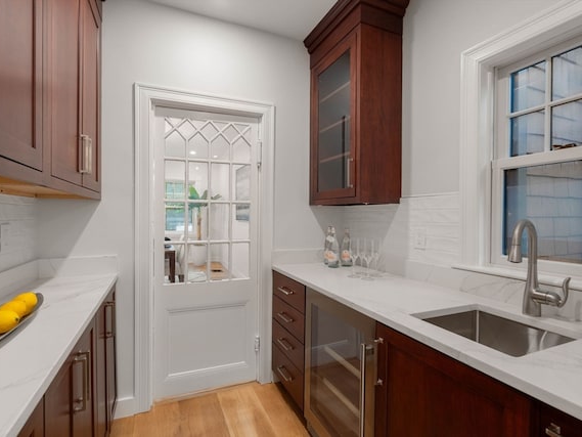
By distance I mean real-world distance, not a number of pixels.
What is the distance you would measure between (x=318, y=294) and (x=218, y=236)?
94 cm

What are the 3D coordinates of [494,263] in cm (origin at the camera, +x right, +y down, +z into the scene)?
(101, 22, 159)

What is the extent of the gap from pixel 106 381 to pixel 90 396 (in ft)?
1.56

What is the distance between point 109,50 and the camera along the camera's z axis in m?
1.96

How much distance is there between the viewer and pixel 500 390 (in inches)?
32.0

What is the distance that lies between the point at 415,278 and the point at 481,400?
3.51 ft

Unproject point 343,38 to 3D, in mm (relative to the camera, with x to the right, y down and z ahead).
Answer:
(338, -1174, 2074)

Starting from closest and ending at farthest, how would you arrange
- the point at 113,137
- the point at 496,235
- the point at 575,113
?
1. the point at 575,113
2. the point at 496,235
3. the point at 113,137

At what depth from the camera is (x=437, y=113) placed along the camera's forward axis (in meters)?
1.80

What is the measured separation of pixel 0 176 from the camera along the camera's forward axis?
77cm

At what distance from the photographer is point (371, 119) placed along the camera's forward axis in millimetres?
1956

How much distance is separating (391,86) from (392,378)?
1666 mm

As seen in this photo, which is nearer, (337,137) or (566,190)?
(566,190)

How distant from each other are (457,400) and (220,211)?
70.5 inches

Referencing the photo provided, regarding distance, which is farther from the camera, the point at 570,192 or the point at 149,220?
the point at 149,220

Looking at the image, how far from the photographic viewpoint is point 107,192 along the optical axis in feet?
6.43

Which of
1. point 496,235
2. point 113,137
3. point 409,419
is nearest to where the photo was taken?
point 409,419

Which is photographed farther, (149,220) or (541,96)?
(149,220)

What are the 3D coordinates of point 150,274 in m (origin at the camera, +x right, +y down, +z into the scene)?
(-0.92, 0.37, 2.07)

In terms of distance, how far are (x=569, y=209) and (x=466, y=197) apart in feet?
1.29

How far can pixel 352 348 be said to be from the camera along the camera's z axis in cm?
143

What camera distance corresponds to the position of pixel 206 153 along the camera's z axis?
2.24 metres

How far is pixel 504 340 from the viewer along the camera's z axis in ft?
4.33
